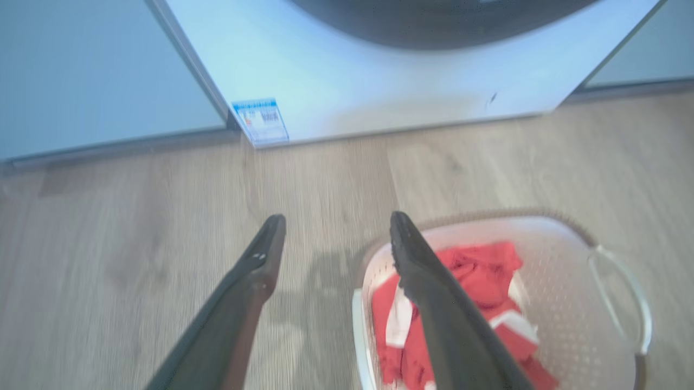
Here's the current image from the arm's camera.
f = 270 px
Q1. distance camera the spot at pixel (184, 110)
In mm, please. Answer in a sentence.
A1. Along the camera's viewing axis, the spot at pixel (184, 110) is 391 millimetres out.

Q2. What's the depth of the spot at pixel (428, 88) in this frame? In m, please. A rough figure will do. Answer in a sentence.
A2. The estimated depth of the spot at pixel (428, 88) from the camera is 0.40 metres.

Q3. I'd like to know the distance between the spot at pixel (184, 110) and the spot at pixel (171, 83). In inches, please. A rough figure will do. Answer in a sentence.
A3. The estimated distance from the spot at pixel (171, 83) to the spot at pixel (184, 110) is 2 inches.

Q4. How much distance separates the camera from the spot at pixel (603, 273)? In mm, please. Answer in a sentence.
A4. The camera sees the spot at pixel (603, 273) at a depth of 280 millimetres.

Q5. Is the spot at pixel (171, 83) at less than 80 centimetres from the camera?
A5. yes

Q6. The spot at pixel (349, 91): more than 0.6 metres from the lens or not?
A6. no

